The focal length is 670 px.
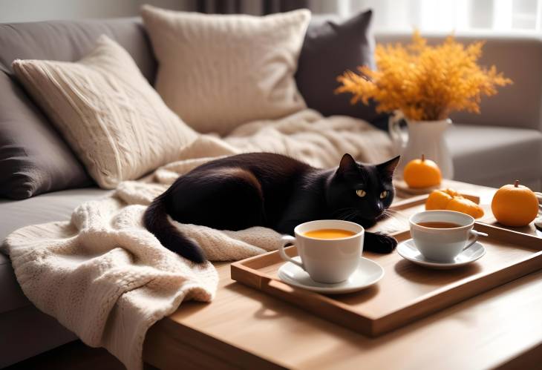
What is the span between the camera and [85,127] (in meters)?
1.95

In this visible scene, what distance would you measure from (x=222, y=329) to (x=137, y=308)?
17 cm

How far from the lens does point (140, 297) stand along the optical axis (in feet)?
3.76

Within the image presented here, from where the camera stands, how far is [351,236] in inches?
42.6

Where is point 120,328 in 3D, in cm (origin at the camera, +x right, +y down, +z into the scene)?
(-26, 24, 114)

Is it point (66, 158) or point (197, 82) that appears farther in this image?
point (197, 82)

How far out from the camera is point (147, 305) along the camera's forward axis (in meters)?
1.11

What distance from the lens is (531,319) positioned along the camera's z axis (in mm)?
1036

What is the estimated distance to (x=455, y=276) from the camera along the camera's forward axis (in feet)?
3.86

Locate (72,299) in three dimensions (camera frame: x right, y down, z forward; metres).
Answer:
(-0.37, 0.21, 1.26)

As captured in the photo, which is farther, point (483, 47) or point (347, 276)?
point (483, 47)

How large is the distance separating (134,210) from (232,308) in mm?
521

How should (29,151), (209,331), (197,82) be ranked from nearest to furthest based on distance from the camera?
(209,331) < (29,151) < (197,82)

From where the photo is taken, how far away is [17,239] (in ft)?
4.87

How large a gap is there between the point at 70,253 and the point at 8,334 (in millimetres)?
255

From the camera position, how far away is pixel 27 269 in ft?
4.57

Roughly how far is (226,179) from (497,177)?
4.81 feet

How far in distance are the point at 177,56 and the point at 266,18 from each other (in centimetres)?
43

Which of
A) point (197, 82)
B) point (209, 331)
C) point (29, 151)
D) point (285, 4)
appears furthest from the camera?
point (285, 4)

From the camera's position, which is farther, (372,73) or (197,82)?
(197,82)

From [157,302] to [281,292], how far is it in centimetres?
21

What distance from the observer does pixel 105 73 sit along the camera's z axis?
210cm

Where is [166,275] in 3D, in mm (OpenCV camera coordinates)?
(-181, 157, 1168)
